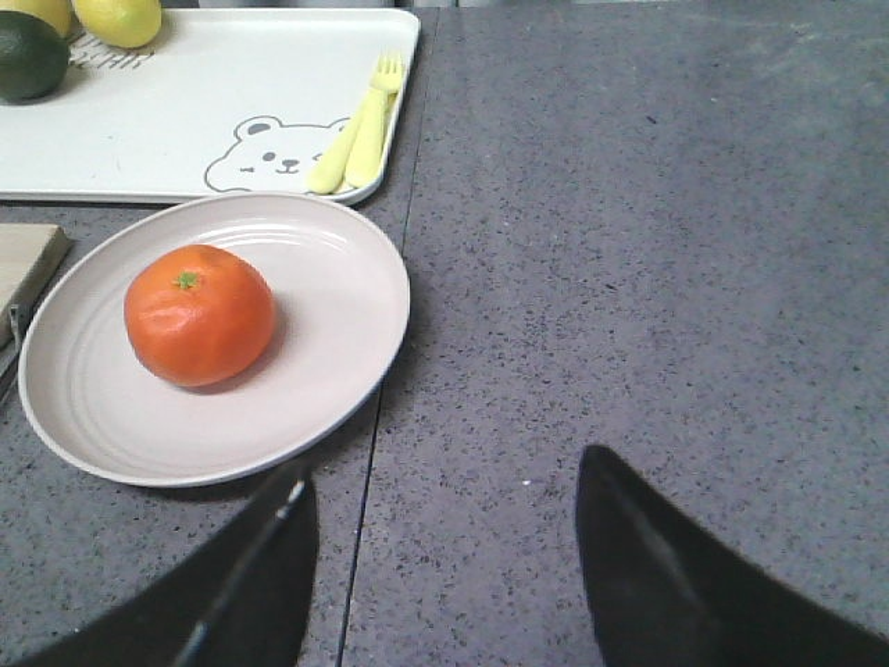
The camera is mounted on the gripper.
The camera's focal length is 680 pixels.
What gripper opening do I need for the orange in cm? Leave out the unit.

7.0

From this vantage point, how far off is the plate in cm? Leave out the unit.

37.4

